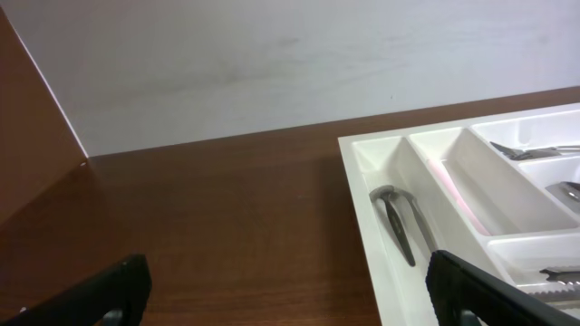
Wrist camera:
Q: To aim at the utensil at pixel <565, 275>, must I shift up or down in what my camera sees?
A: Down.
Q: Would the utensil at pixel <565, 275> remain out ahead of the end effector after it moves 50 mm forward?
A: Yep.
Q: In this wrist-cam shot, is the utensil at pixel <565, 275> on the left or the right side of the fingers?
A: Right.
